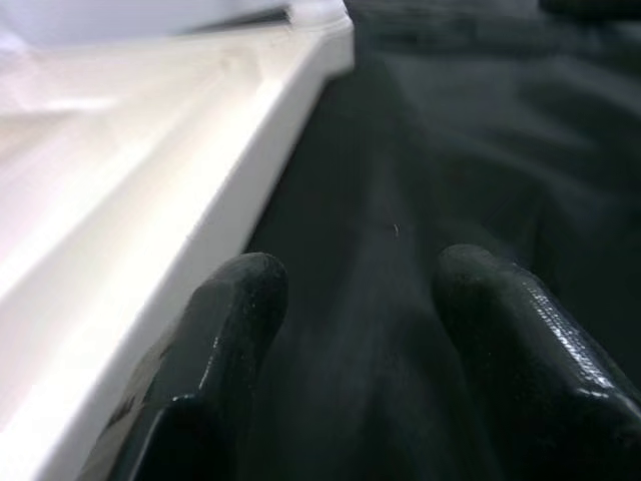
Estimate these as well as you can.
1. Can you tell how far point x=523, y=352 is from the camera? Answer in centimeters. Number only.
6.5
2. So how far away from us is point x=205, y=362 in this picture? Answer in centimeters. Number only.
6.0
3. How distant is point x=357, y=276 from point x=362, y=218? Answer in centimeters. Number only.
3.6
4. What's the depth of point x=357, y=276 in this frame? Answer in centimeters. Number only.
15.4
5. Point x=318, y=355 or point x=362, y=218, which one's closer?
point x=318, y=355
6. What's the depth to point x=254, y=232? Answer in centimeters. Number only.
17.5
